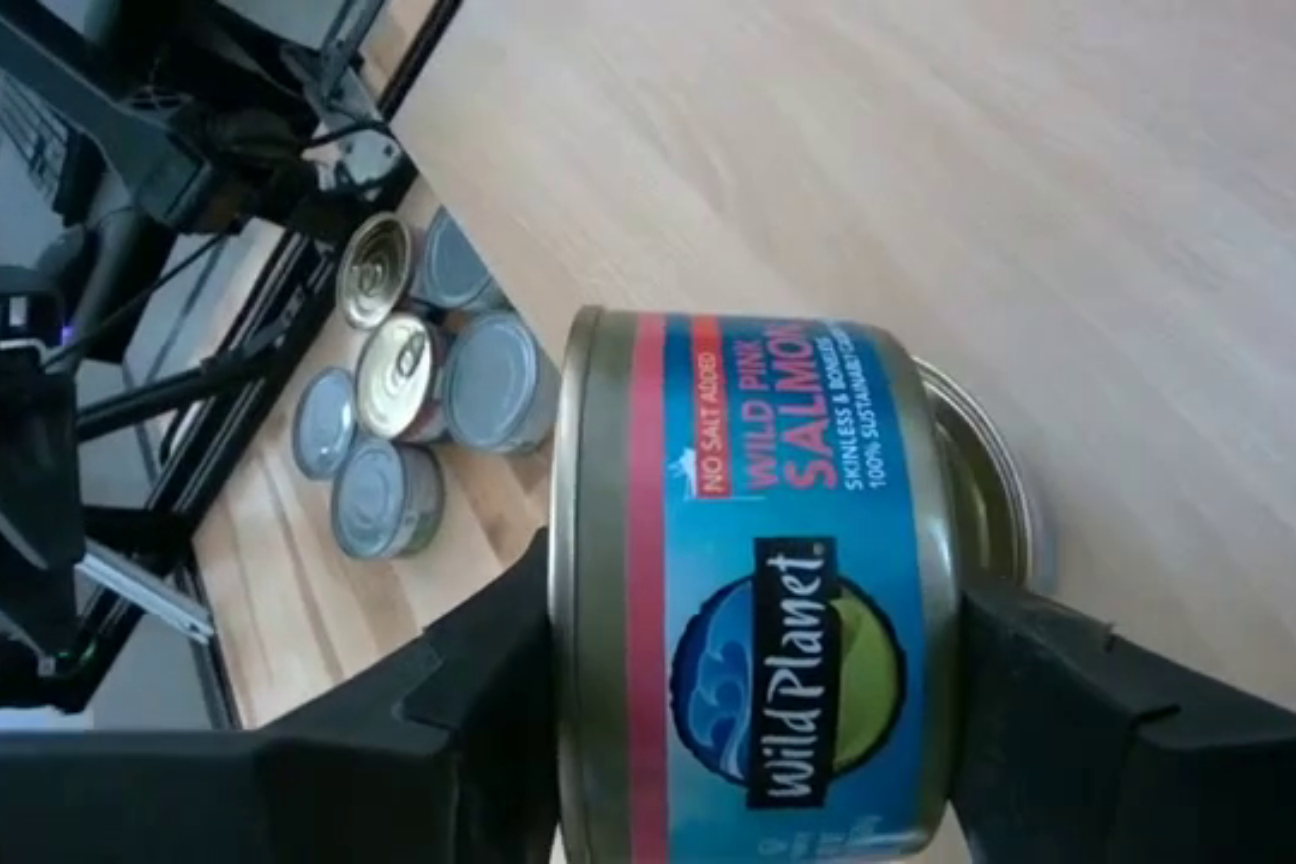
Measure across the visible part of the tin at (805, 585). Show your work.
Real span: about 4.4 cm
Edge pixels: (550, 585), (956, 585)
Span in pixels = 956 - 550 = 406 px
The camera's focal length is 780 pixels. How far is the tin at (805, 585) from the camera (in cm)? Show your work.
Depth = focal length * real span / span in pixels = 780 * 4.4 / 406 = 8.5 cm
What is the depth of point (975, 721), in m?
0.083
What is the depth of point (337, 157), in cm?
62.3
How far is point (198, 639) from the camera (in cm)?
70.1
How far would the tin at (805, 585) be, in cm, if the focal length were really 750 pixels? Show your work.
Depth = focal length * real span / span in pixels = 750 * 4.4 / 406 = 8.1 cm
